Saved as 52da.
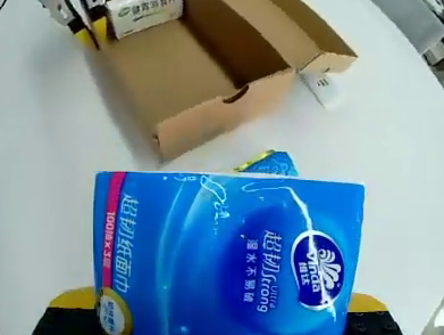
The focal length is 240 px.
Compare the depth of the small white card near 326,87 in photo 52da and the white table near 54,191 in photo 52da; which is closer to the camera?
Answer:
the white table
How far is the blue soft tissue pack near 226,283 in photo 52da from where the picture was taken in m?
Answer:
0.058m
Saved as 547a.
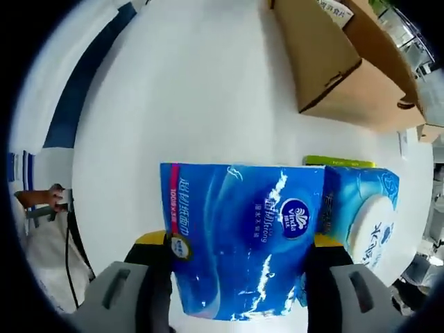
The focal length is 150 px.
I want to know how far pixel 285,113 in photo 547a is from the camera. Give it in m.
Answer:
0.129m
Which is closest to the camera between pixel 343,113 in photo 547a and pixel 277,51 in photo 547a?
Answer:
pixel 343,113 in photo 547a
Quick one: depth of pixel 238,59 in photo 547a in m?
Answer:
0.129m
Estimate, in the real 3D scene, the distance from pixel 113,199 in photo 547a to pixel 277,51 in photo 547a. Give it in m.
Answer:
0.266m
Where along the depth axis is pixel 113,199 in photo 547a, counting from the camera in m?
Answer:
0.128m
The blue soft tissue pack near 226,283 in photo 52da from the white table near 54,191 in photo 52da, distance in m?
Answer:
0.263m
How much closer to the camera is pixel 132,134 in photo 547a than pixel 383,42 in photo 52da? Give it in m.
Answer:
0.349m
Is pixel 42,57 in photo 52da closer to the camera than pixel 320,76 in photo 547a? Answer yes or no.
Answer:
no
